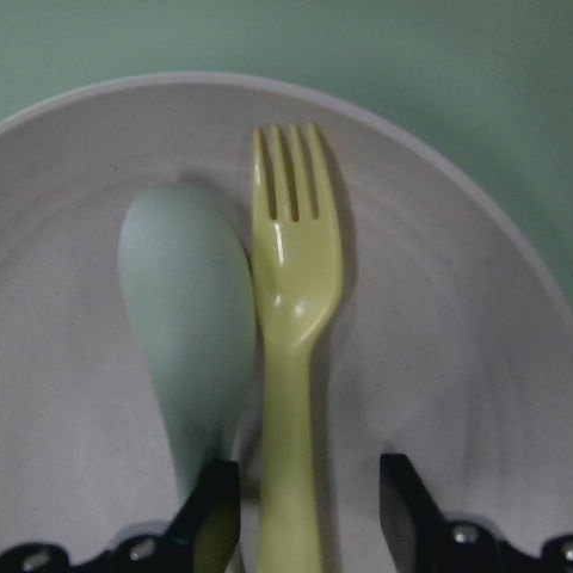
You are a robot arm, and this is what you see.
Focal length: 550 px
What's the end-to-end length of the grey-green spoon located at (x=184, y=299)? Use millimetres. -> 74mm
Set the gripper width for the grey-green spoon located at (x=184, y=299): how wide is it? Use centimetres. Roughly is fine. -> 3cm
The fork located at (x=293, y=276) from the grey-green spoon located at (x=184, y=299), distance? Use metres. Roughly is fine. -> 0.03m
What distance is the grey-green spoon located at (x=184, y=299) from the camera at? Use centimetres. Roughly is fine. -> 14cm
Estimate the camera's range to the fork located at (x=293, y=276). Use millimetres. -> 147mm
